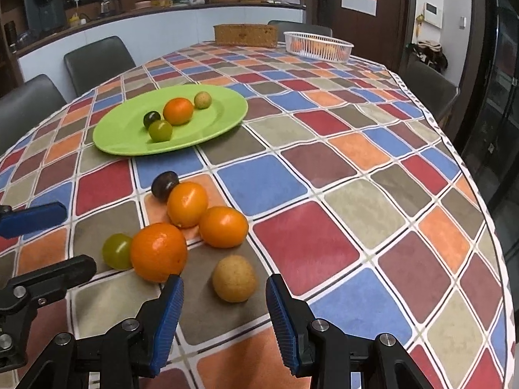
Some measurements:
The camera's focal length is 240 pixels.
Does the tan fruit at (234,278) stretch wider than 6 centimetres? Return JSON.
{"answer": false}
What's the distance from my viewpoint to the wicker box at (245,35), in centimeters? Return JSON.
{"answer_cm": 73.9}
Is the tan fruit at (234,278) or is the white basket at (318,47) the farther one from the camera? Return JSON.
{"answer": "white basket"}
